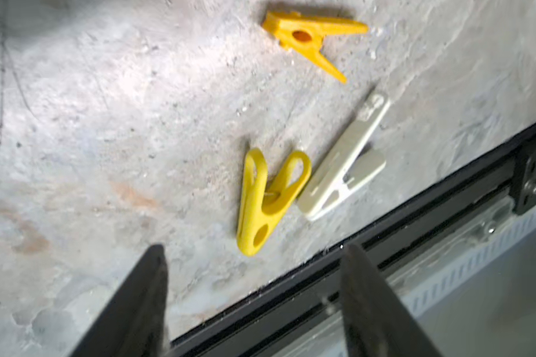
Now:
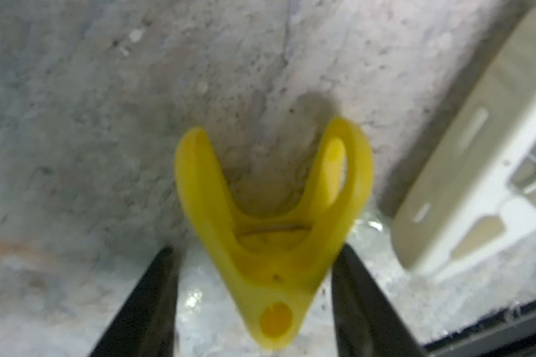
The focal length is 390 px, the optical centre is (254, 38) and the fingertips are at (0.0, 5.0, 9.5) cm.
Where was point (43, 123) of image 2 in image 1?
[196, 139]
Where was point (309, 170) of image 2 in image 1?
[278, 172]
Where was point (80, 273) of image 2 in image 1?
[168, 219]
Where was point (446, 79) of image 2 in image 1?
[328, 140]
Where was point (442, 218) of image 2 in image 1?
[321, 192]
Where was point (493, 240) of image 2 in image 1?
[334, 201]
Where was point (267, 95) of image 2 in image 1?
[275, 139]
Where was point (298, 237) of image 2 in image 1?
[273, 198]
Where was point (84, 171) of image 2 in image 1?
[199, 163]
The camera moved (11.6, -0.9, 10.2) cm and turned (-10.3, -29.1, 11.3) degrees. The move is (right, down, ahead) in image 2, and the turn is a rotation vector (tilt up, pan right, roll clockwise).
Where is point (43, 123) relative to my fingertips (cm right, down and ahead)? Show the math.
Match in image 1: (196, 139)
Lens distortion: small
With the camera's turn undone = (196, 139) rotated by (10.3, 29.1, -11.3) degrees = (414, 59)
Shift in x = 414 - 43 = 371 px
Pixels from centre = 414 - 254 = 160 px
Depth = (focal length * move right - pixels from centre * move ahead) / shift = (390 * 11.6 - 160 * 10.2) / 371 = (4524 - 1632) / 371 = 2892 / 371 = 7.8 cm
Right of the camera = (x - centre x) * depth / focal length = (43 - 254) * 7.8 / 390 = -4.2 cm
Down from the camera = (y - centre y) * depth / focal length = (123 - 38) * 7.8 / 390 = 1.7 cm
From the fingertips = (right, down, depth) - fingertips = (-4.2, 1.7, 7.8) - (0.0, 5.0, 9.5) = (-4.2, -3.3, -1.7) cm
Between the fingers? no
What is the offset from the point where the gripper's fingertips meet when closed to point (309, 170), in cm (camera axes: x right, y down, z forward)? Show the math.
Match in image 1: (278, 172)
Lens distortion: small
With the camera's turn undone = (278, 172) rotated by (10.3, 29.1, -11.3) degrees = (521, 85)
Shift in x = 521 - 309 = 212 px
Pixels from centre = 521 - 254 = 267 px
Depth = (focal length * move right - pixels from centre * move ahead) / shift = (390 * 11.6 - 267 * 10.2) / 212 = (4524 - 2723.4) / 212 = 1800.6 / 212 = 8.5 cm
Right of the camera: about 1.2 cm
Down from the camera: about 2.7 cm
From the fingertips = (right, down, depth) - fingertips = (1.2, 2.7, 8.5) - (0.0, 5.0, 9.5) = (1.2, -2.3, -1.0) cm
Between the fingers? no
